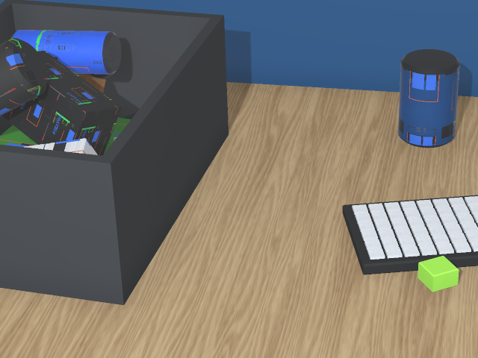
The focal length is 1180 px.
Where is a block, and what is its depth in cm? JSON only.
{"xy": [438, 274], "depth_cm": 123.4}
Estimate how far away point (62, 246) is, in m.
1.223
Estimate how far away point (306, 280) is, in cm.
127.0
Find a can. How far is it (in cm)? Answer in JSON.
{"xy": [428, 98], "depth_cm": 148.5}
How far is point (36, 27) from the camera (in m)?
1.557
